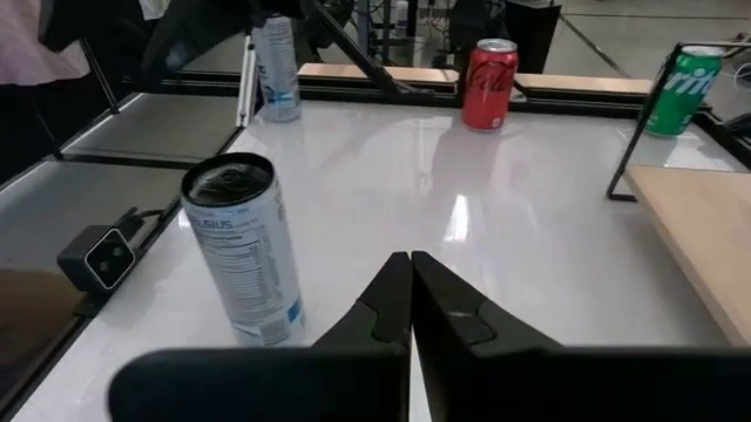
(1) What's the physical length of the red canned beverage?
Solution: 0.128 meters
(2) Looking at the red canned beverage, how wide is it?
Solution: 0.066 meters
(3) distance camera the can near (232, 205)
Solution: 0.206 meters
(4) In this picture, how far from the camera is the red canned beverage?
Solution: 0.526 meters
